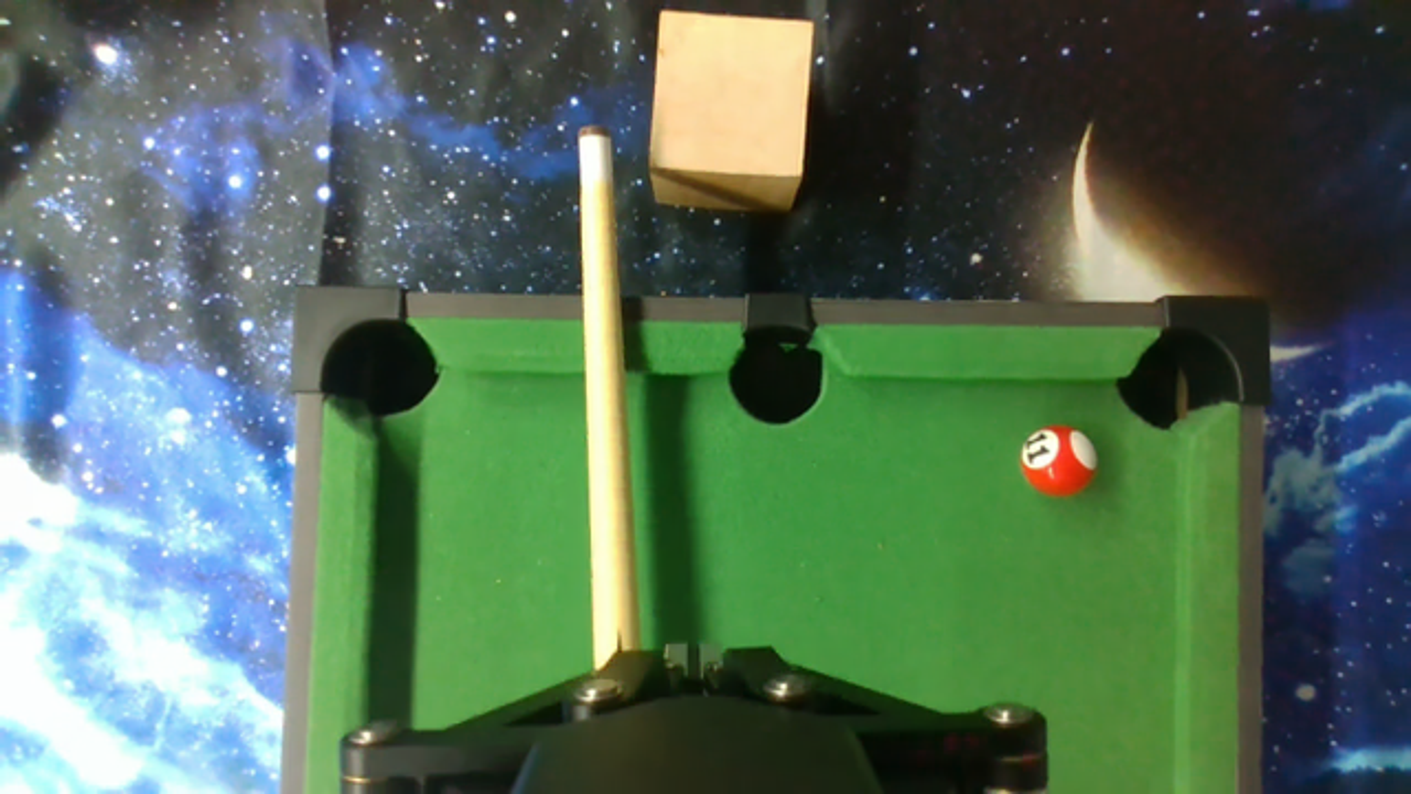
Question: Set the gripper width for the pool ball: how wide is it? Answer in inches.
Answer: 1.0 inches

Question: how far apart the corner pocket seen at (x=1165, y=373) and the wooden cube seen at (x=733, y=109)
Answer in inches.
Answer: 7.6 inches

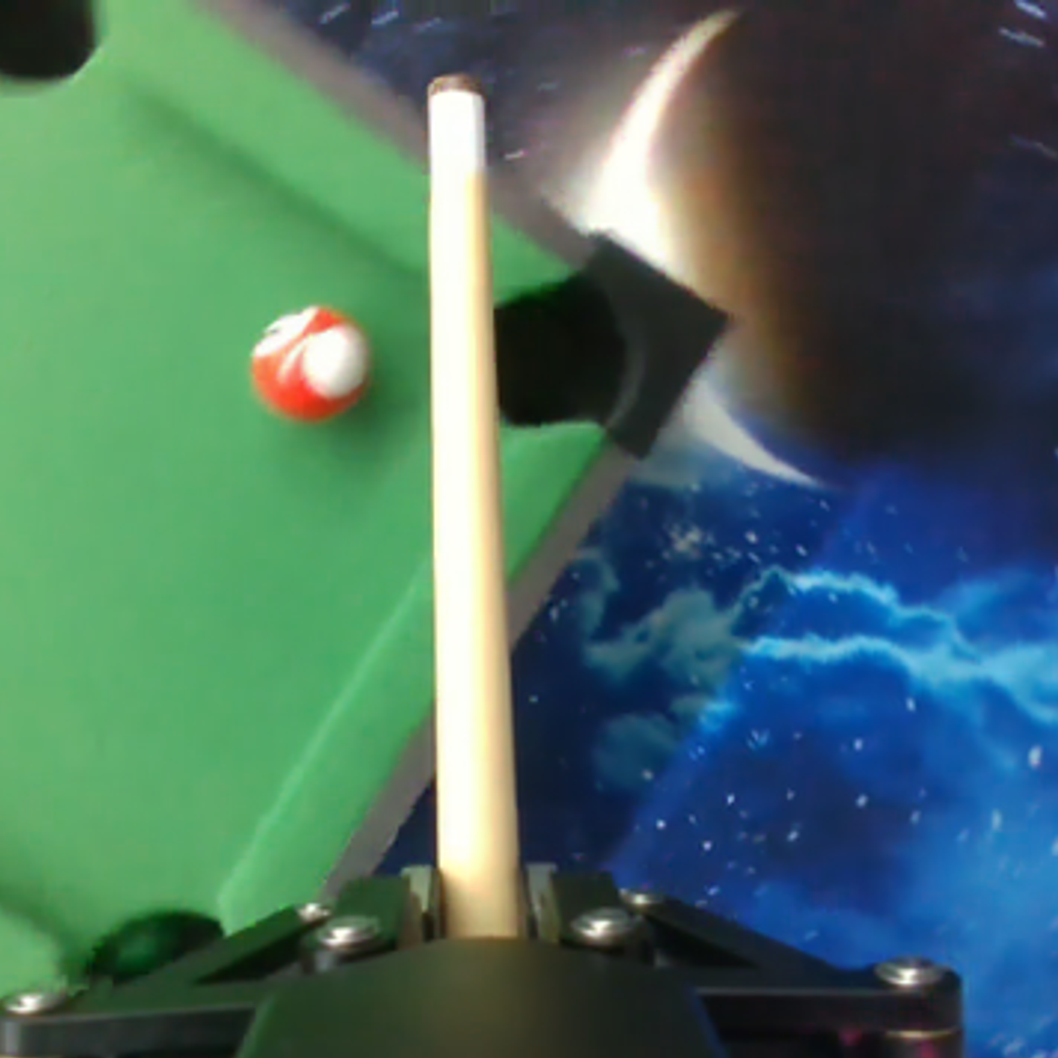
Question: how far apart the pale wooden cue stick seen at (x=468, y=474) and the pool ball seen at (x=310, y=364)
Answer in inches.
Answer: 4.7 inches

